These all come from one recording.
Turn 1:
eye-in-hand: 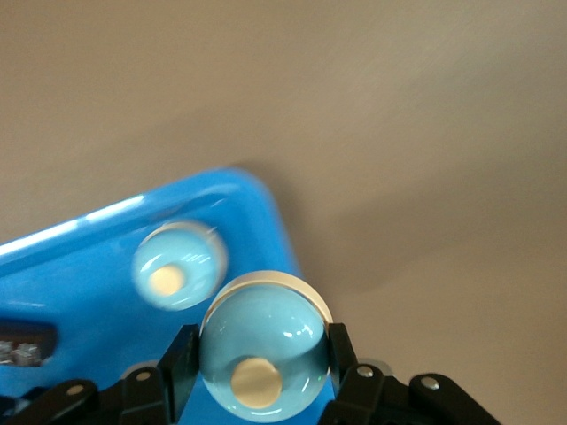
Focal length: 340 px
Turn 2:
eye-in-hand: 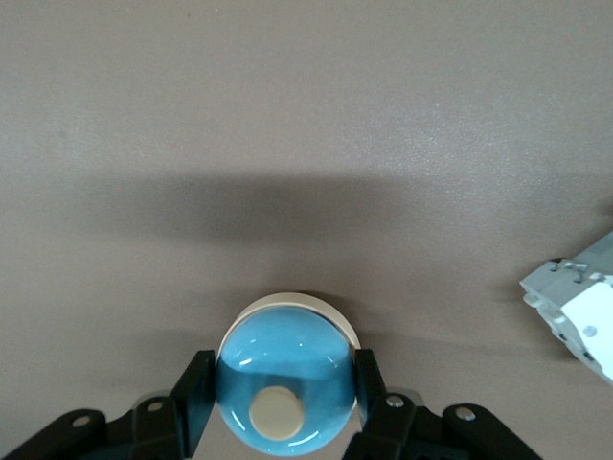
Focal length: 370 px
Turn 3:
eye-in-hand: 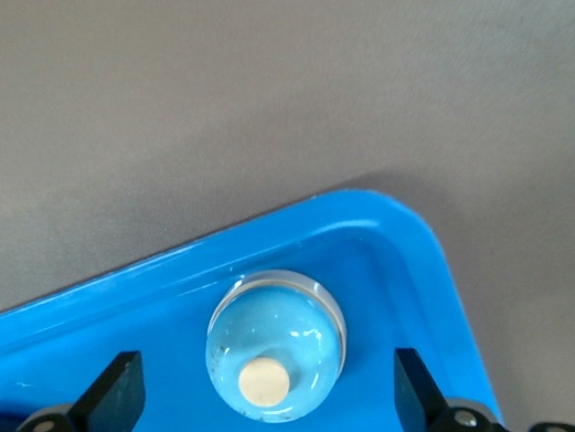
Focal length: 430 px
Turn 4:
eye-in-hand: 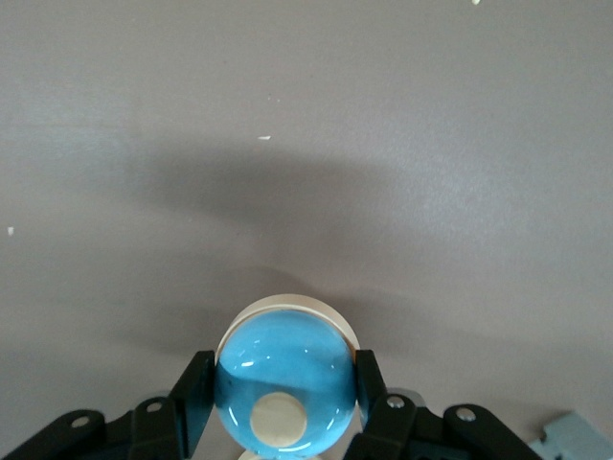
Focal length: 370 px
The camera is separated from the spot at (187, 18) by 19.9 cm.
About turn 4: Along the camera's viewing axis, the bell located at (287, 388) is 12.9 cm out.
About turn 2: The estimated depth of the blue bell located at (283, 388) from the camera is 13.1 cm.
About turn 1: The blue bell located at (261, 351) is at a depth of 13.2 cm.
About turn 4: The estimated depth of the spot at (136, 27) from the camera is 20.2 cm.
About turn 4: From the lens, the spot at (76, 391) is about 23.0 cm away.
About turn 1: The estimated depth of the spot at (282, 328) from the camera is 13.5 cm.
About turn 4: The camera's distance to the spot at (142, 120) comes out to 20.7 cm.
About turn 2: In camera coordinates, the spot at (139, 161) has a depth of 17.4 cm.
